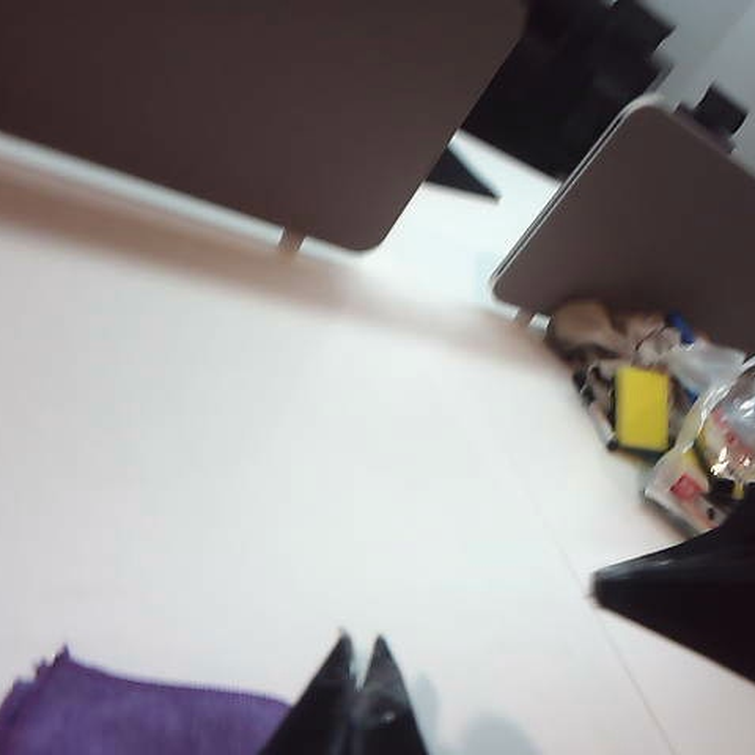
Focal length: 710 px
If the image centre were the origin and the x-axis pointed right, would the yellow sponge's x value be negative or positive?
Options: negative | positive
-> positive
A card covers exactly one half of the image, left or right. Which half must it be if the yellow sponge is showing?
Options: left | right
-> left
